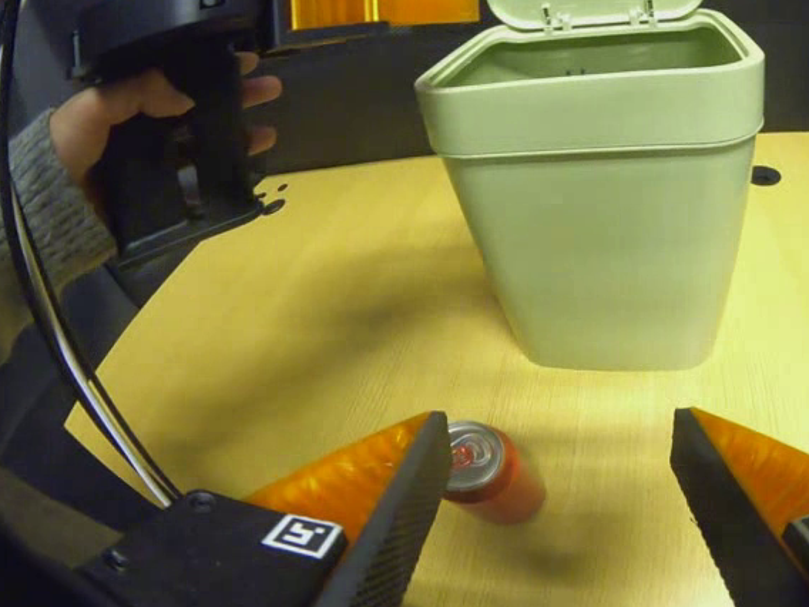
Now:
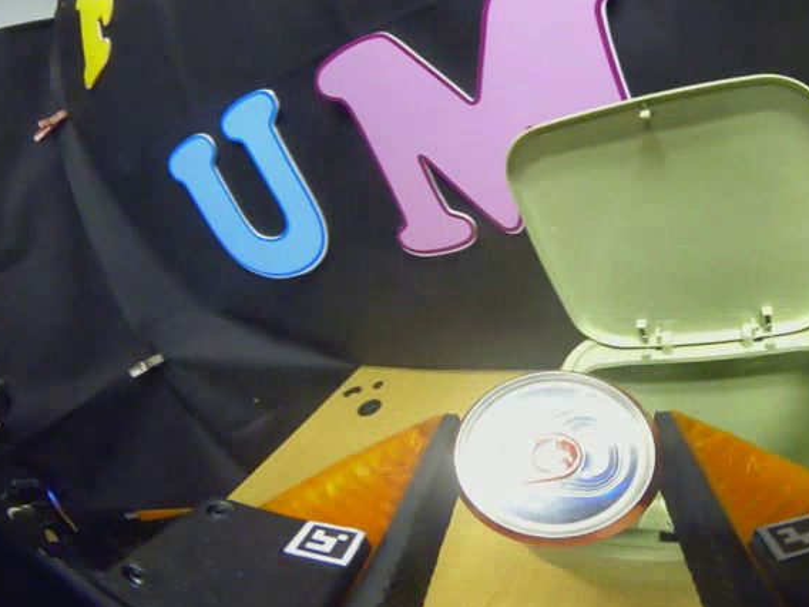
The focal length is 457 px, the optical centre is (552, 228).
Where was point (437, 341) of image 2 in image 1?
[348, 124]
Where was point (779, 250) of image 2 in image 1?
out of view
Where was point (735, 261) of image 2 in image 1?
out of view
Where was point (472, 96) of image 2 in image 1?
out of view
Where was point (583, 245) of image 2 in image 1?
out of view
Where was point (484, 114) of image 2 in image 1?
out of view
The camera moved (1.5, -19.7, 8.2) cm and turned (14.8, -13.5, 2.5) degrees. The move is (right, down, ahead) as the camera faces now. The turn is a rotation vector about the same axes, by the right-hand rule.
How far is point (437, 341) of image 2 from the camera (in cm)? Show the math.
Match in image 1: (348, 124)
Lens distortion: too large to triangulate
Depth by eye ≈ 69.7 cm
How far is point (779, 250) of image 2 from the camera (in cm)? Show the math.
Match in image 1: out of view, so can't triangulate
Depth by eye ≈ 25.5 cm
